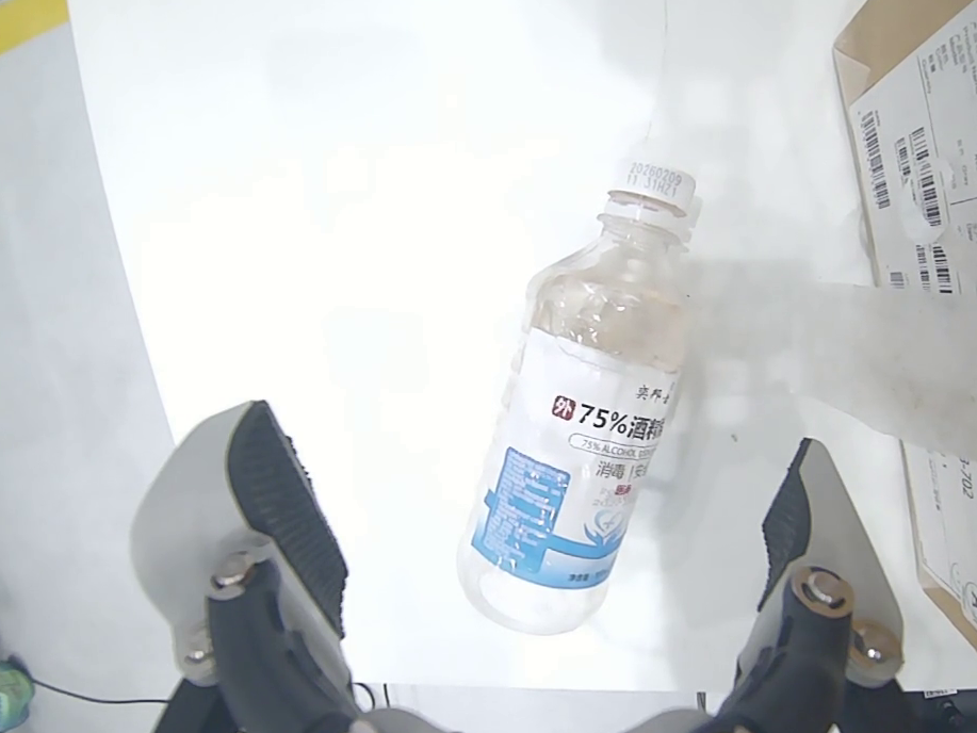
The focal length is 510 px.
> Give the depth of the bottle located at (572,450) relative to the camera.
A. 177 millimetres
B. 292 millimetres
A
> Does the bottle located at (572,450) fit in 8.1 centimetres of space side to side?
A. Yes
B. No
A
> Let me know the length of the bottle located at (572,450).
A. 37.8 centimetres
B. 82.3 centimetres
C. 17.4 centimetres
C
